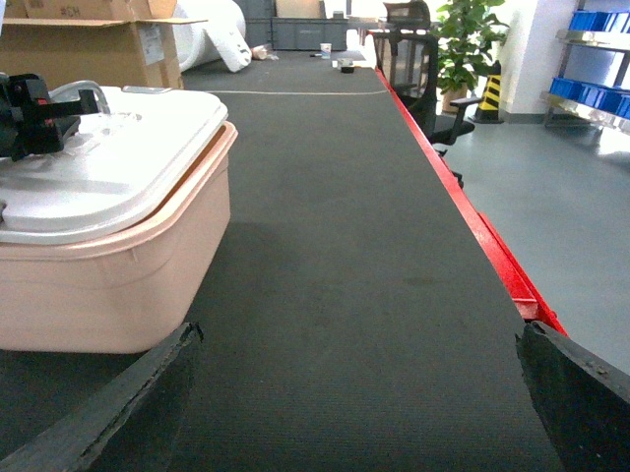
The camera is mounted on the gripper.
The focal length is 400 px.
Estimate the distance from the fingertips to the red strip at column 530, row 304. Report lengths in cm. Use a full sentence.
Distance from the claw tips to the red strip at column 530, row 304 is estimated at 43.2 centimetres.

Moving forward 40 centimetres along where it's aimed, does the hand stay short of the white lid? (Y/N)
N

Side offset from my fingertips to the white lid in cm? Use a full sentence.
Centering the tool tip on the white lid calls for a sideways translation of 19.1 centimetres left.

